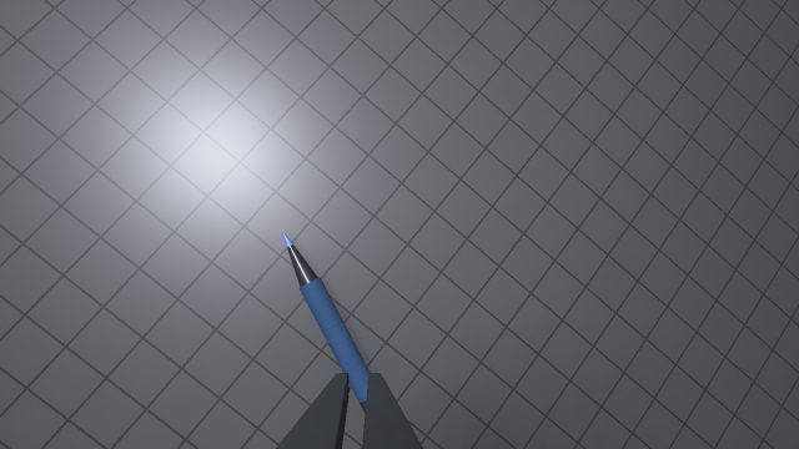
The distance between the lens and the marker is 0.29 m.
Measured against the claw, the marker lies left.
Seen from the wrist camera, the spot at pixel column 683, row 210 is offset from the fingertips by 0.24 m to the right.
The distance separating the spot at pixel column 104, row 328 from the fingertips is 0.24 m.
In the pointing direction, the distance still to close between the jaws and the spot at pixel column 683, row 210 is 0.24 m.
